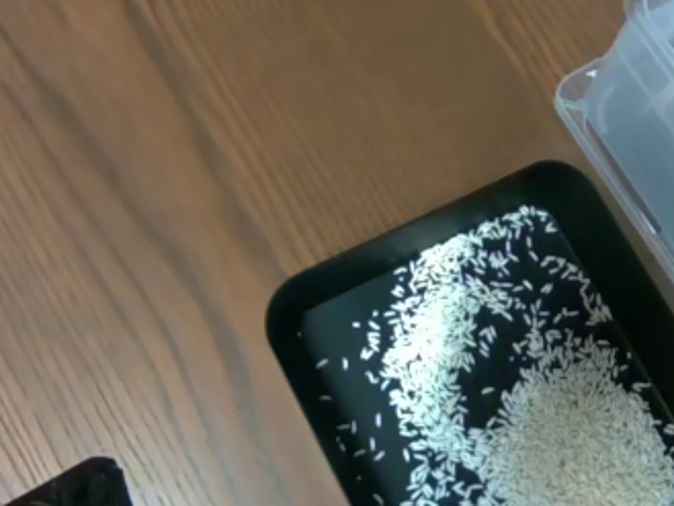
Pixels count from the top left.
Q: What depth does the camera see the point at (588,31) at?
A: The camera is 42.1 centimeters from the point at (588,31).
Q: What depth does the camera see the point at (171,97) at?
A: The camera is 39.6 centimeters from the point at (171,97).
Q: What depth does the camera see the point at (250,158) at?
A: The camera is 38.6 centimeters from the point at (250,158).
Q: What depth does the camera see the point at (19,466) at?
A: The camera is 33.5 centimeters from the point at (19,466).
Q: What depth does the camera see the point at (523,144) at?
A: The camera is 39.4 centimeters from the point at (523,144).
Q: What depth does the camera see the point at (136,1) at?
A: The camera is 41.5 centimeters from the point at (136,1).
